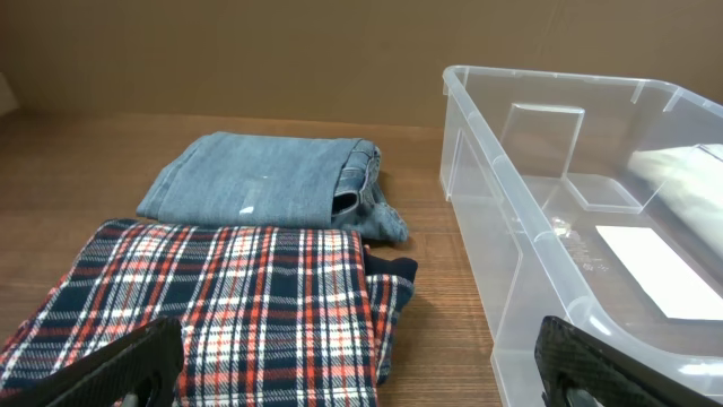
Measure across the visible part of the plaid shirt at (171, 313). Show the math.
Real span ~ 23.7 cm
Endpoints: (41, 306), (394, 325)
Span in the image = sqrt((394 - 41)**2 + (325 - 306)**2) = 354 px
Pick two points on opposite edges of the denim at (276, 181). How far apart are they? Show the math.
Real span ~ 22.7 cm
Endpoints: (160, 172), (380, 190)
Span in the image = sqrt((380 - 160)**2 + (190 - 172)**2) = 221 px
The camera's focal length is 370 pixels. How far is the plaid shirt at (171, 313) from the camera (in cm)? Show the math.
Distance = focal length * real span / span in the image = 370 * 23.7 / 354 = 24.8 cm
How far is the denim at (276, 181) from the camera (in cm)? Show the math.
Distance = focal length * real span / span in the image = 370 * 22.7 / 221 = 38.0 cm
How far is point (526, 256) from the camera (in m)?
0.208
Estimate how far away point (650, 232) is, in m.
0.405
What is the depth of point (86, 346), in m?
0.226
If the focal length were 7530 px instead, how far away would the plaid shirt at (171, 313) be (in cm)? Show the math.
Distance = focal length * real span / span in the image = 7530 * 23.7 / 354 = 504.1 cm
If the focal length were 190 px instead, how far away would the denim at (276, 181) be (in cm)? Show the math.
Distance = focal length * real span / span in the image = 190 * 22.7 / 221 = 19.5 cm
